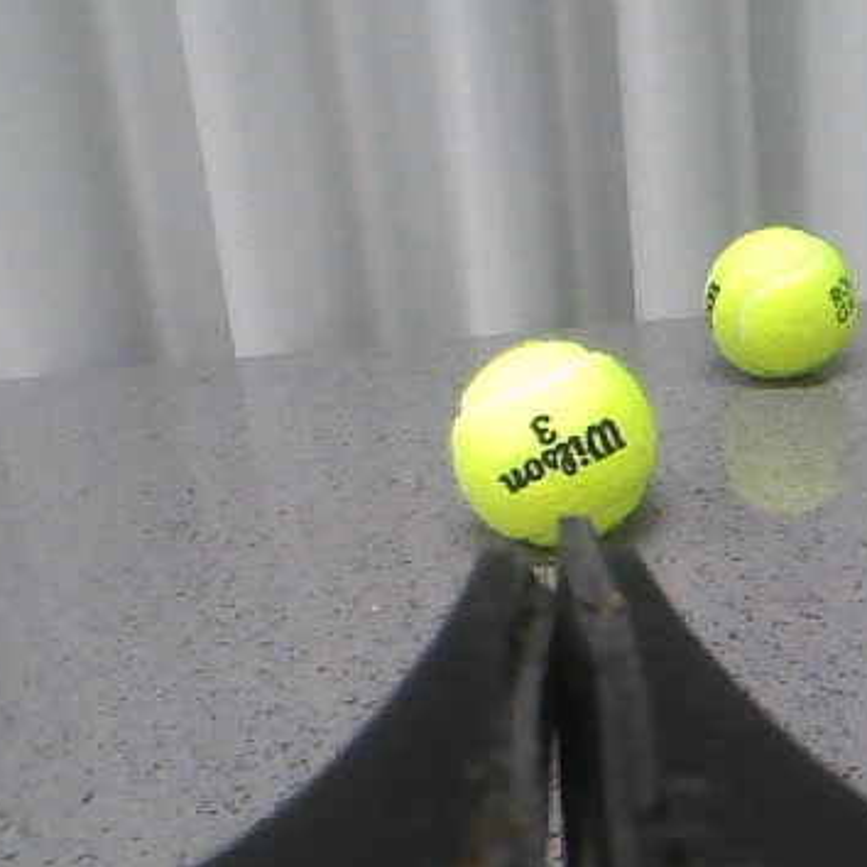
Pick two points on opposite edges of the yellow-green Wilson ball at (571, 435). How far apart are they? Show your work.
Real size ≈ 6.7 cm
Opposite edges: (454, 464), (655, 416)
Size in the image = √((655 - 454)² + (464 - 416)²) = 207 px
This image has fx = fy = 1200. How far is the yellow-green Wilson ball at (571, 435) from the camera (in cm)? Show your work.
Distance = focal length · real size / size in the image = 1200 · 6.7 / 207 = 38.8 cm
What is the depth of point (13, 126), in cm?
63.8
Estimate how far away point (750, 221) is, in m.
0.671
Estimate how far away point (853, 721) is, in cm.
28.9
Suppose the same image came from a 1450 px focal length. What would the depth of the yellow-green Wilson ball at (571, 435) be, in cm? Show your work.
Distance = focal length · real size / size in the image = 1450 · 6.7 / 207 = 46.9 cm
